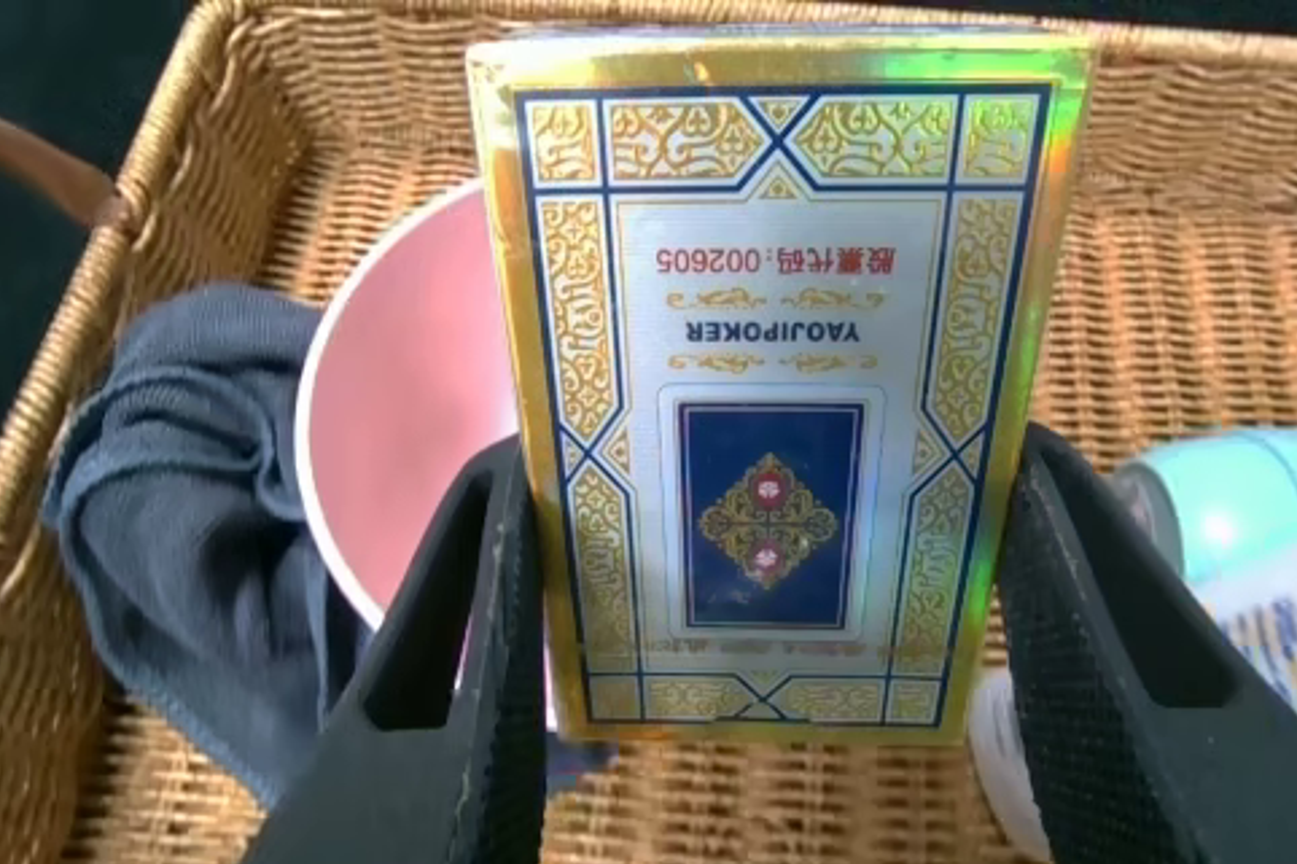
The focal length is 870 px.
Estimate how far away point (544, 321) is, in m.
0.089
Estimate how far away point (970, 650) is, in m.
0.110
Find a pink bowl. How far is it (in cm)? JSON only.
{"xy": [396, 405], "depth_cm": 22.2}
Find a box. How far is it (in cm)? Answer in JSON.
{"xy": [770, 405], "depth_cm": 9.3}
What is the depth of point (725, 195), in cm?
8.1
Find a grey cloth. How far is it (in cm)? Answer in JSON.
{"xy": [165, 539], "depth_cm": 20.5}
